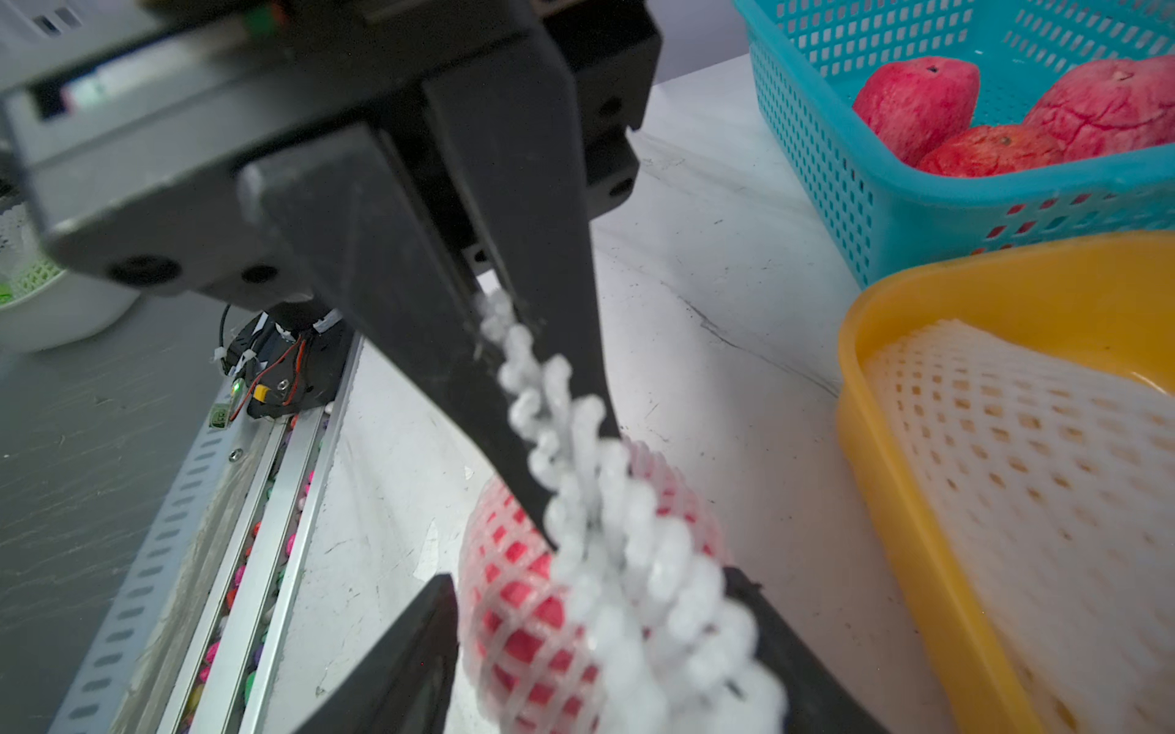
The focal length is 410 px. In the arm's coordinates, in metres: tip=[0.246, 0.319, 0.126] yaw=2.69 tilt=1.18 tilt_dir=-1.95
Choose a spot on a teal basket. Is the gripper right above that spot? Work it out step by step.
Teal basket: pixel (903, 218)
Where the gripper would land: (629, 661)
Error right in the image ≈ 0.140 m
Error up in the image ≈ 0.140 m
Image right, in the arm's axes = (cos(yaw), sin(yaw)) = (cos(2.69), sin(2.69)) = (-0.900, 0.436)
Image up, in the arm's axes = (-sin(yaw), cos(yaw)) = (-0.436, -0.900)
Move = error right * image right + error up * image up = 0.140 * (-0.900, 0.436) + 0.140 * (-0.436, -0.900) = (-0.187, -0.065) m
Target = tip + move = (0.246, 0.319) + (-0.187, -0.065) = (0.059, 0.254) m
Distance to move = sqrt((-0.187)^2 + (-0.065)^2) = 0.198 m
Lined up (within 0.02 m)? 0.198 >= 0.02, so no
